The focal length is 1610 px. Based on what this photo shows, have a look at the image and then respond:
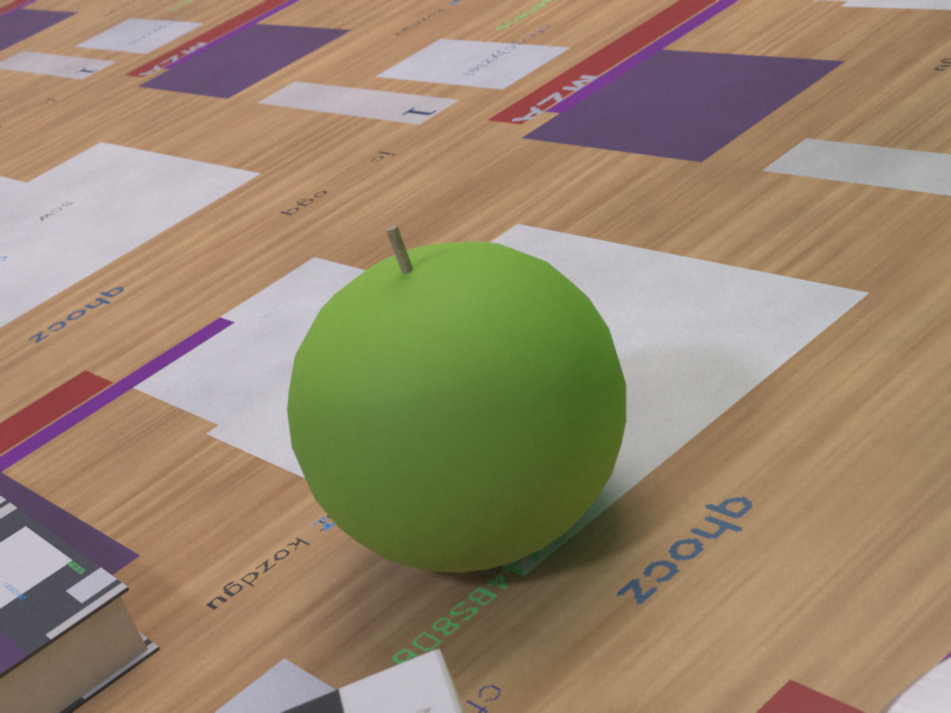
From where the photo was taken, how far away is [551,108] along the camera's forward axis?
22.74 inches

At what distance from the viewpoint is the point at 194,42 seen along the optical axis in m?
0.81

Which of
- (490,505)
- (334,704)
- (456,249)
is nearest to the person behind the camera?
(334,704)

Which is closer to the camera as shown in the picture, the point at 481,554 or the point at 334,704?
the point at 334,704

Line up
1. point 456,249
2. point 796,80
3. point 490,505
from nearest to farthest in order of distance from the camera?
point 490,505, point 456,249, point 796,80

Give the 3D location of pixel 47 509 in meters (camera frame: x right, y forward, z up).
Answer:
(-0.115, 0.433, -0.041)

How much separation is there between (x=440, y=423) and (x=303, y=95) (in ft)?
1.31

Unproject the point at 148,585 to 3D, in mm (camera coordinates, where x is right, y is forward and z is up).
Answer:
(-78, 385, -54)

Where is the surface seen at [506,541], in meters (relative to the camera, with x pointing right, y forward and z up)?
(0.006, 0.323, -0.037)

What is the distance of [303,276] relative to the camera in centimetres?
51.6

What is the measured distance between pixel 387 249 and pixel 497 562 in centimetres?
20.0

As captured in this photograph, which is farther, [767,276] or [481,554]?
[767,276]

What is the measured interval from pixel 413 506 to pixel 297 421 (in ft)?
0.10

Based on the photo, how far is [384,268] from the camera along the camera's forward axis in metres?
0.34

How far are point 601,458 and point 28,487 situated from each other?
0.19m

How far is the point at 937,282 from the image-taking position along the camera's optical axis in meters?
0.39

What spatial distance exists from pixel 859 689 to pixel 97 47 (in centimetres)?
68.5

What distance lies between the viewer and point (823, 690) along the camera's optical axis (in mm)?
285

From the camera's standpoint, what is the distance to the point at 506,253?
13.13 inches

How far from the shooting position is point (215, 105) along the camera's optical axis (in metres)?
0.71

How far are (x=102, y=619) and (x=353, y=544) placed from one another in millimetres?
59

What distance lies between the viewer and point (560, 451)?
31.6 cm
